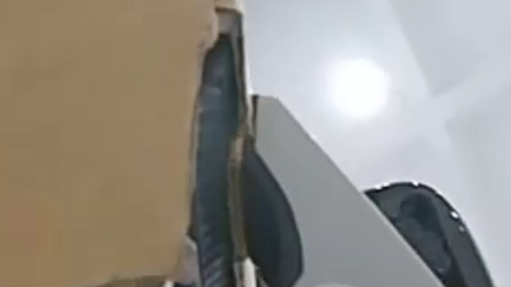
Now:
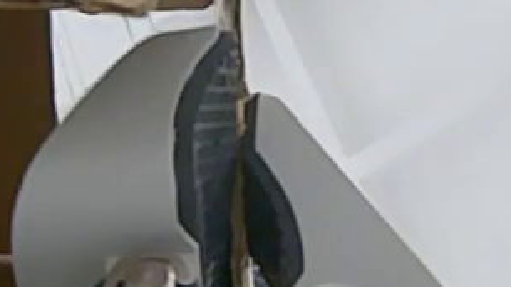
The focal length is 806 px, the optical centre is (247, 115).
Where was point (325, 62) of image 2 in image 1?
[413, 1]
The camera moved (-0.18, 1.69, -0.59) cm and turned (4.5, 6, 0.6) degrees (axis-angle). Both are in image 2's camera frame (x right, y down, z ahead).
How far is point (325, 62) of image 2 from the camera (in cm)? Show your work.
Same point in image 1: (413, 1)
Lens distortion: small
Corrected for the turn = (413, 1) rotated by (-4.5, -6, -0.6) degrees = (325, 65)
Shift in y = 65 − 62 = 3 px, too small to triangulate
Estimated depth ≈ 588.7 cm
